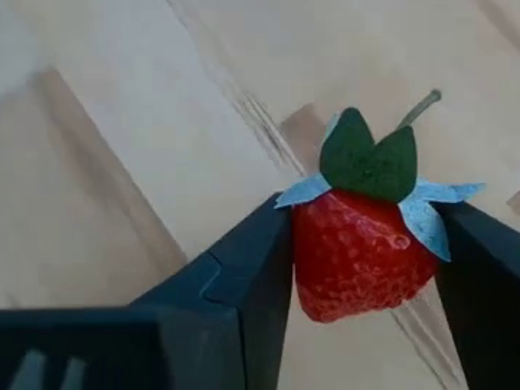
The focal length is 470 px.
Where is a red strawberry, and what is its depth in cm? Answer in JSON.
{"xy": [366, 265], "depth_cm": 8.6}
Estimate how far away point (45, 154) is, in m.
0.134
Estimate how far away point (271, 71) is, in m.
0.141
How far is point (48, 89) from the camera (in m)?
0.138
